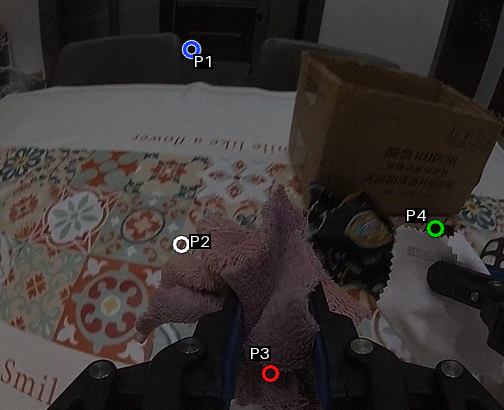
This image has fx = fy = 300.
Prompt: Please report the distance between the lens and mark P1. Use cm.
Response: 306.5

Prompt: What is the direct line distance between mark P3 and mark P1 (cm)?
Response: 356.3

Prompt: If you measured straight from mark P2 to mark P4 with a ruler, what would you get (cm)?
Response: 29.3

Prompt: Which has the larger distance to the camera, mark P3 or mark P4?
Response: mark P4

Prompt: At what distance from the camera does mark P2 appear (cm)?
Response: 29.1

